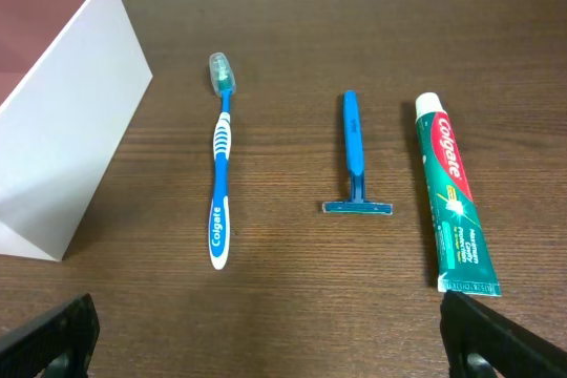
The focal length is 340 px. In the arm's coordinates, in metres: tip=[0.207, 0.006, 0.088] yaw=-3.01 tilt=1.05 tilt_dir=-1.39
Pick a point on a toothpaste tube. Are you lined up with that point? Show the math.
Toothpaste tube: at (467, 276)
Going straight down, the gripper lands at: (276, 366)
Offset right in the image ≈ 0.105 m
Offset up in the image ≈ 0.042 m
Image right, in the arm's axes = (cos(yaw), sin(yaw)) = (cos(-3.01), sin(-3.01)) = (-0.991, -0.131)
Image up, in the arm's axes = (-sin(yaw), cos(yaw)) = (0.131, -0.991)
Move = offset right × image right + offset up × image up = 0.105 × (-0.991, -0.131) + 0.042 × (0.131, -0.991) = (-0.099, -0.055) m
New position = tip + move = (0.207, 0.006) + (-0.099, -0.055) = (0.108, -0.049) m
Length of the move = √((-0.099)² + (-0.055)²) = 0.113 m
Lined up (within 0.02 m)? 0.113 ≥ 0.02, so no
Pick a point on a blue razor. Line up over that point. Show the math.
Blue razor: at (360, 206)
Going straight down, the gripper lands at: (276, 366)
Offset right in the image ≈ 0.055 m
Offset up in the image ≈ 0.089 m
Image right, in the arm's axes = (cos(yaw), sin(yaw)) = (cos(-3.01), sin(-3.01)) = (-0.991, -0.131)
Image up, in the arm's axes = (-sin(yaw), cos(yaw)) = (0.131, -0.991)
Move = offset right × image right + offset up × image up = 0.055 × (-0.991, -0.131) + 0.089 × (0.131, -0.991) = (-0.043, -0.095) m
New position = tip + move = (0.207, 0.006) + (-0.043, -0.095) = (0.164, -0.089) m
Length of the move = √((-0.043)² + (-0.095)²) = 0.104 m
Lined up already (within 0.02 m)? 0.104 ≥ 0.02, so no
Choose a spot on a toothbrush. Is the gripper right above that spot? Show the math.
Toothbrush: at (223, 78)
Going straight down, the gripper lands at: (276, 366)
Offset right in the image ≈ -0.040 m
Offset up in the image ≈ 0.214 m
Image right, in the arm's axes = (cos(yaw), sin(yaw)) = (cos(-3.01), sin(-3.01)) = (-0.991, -0.131)
Image up, in the arm's axes = (-sin(yaw), cos(yaw)) = (0.131, -0.991)
Move = offset right × image right + offset up × image up = -0.040 × (-0.991, -0.131) + 0.214 × (0.131, -0.991) = (0.068, -0.207) m
New position = tip + move = (0.207, 0.006) + (0.068, -0.207) = (0.275, -0.201) m
Length of the move = √(0.068² + (-0.207)²) = 0.218 m
Lined up (within 0.02 m)? 0.218 ≥ 0.02, so no
